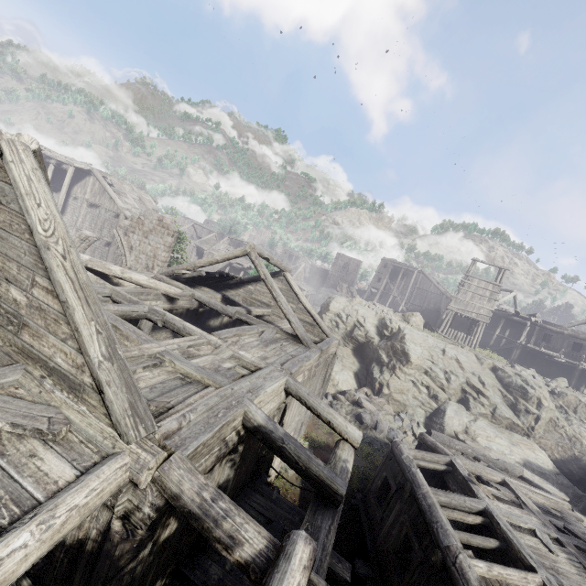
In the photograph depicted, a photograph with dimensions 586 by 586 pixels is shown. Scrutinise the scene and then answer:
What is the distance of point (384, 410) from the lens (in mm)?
19406

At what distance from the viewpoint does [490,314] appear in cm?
2773

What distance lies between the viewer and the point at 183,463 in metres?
3.79

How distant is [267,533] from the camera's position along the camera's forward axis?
352 centimetres

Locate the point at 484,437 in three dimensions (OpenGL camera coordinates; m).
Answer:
(12.00, -9.02, -18.33)

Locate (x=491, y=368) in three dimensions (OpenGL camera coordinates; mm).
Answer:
(15646, -5962, -23125)

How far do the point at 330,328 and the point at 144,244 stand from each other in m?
16.8

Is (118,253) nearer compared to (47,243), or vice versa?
(47,243)

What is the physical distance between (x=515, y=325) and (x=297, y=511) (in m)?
35.5

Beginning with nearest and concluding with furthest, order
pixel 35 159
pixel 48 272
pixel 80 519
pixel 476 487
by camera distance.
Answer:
1. pixel 80 519
2. pixel 48 272
3. pixel 35 159
4. pixel 476 487

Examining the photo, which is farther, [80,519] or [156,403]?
[156,403]

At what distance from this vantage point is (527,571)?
687cm

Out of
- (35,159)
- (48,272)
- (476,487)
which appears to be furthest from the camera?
(476,487)

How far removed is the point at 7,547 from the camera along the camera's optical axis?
99.4 inches

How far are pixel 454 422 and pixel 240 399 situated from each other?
62.1ft

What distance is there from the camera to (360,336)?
83.4 ft

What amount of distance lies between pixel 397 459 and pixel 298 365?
5.21 m

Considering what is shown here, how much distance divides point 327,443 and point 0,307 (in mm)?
14733

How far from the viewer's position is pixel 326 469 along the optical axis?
5.38 meters

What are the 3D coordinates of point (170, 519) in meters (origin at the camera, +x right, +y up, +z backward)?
(-1.81, -3.35, -4.33)

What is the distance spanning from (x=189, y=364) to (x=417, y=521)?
781cm

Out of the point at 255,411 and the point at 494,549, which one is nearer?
the point at 255,411

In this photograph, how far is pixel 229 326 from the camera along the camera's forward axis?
19078mm
